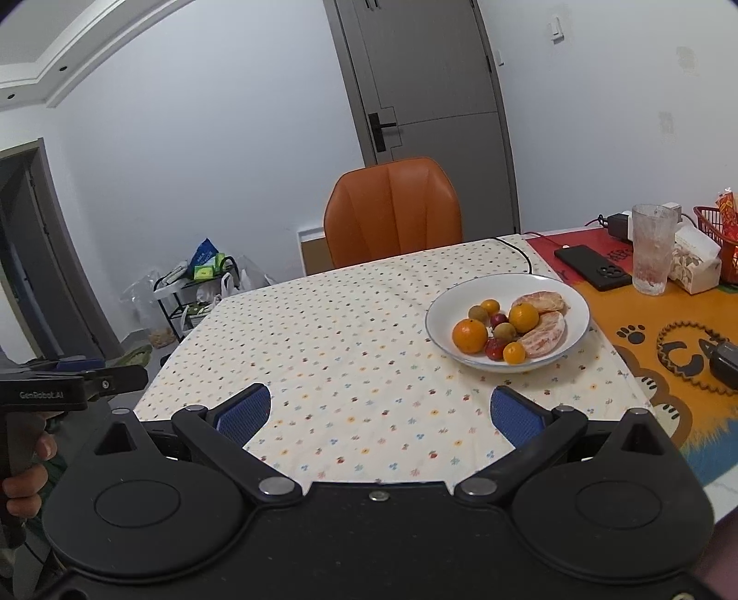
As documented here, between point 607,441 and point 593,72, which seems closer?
point 607,441

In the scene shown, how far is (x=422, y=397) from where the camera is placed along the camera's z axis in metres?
0.364

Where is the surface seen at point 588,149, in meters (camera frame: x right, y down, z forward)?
(0.776, -0.574, 1.013)

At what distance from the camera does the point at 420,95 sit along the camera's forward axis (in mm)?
1723

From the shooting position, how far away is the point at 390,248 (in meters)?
1.241

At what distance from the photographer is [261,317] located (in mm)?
642

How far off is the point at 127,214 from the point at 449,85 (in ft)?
7.864

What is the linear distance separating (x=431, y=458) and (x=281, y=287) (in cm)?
56.8

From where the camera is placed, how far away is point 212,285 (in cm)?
204.6

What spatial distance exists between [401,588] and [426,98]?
211.2 cm

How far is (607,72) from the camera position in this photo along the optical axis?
704 mm

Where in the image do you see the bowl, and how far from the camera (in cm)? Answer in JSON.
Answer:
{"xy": [579, 303], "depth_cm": 38.0}

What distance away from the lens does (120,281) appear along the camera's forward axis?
2.272m

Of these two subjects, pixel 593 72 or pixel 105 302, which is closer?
pixel 593 72

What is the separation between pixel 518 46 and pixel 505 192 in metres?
0.949

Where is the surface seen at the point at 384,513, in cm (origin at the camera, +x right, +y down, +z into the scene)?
(0.1, 3.5, 5.0)

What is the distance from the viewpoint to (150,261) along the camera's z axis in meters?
2.203

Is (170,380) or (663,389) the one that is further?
(170,380)
